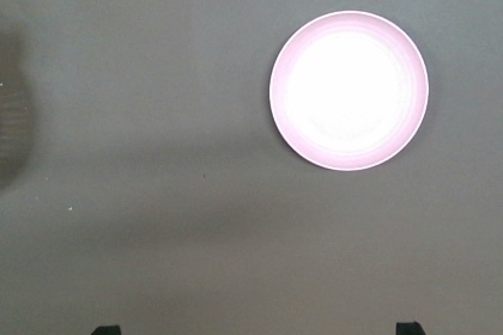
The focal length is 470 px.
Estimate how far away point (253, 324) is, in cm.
64.8
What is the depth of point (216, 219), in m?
0.625
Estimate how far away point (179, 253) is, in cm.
63.3
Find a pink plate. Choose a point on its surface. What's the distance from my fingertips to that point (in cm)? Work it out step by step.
Where the fingertips would meet: pixel (259, 331), depth: about 16.4 cm
Pink plate: pixel (350, 79), depth: about 58.5 cm
Forward = object depth - fingertip depth = 58.5 - 16.4 = 42.1 cm
Right of the fingertips: about 8.6 cm
Down from the fingertips: about -16.4 cm
Distance = sqrt(forward^2 + right^2 + down^2) = sqrt(42.1^2 + 8.6^2 + (-16.4)^2) = 46.0 cm
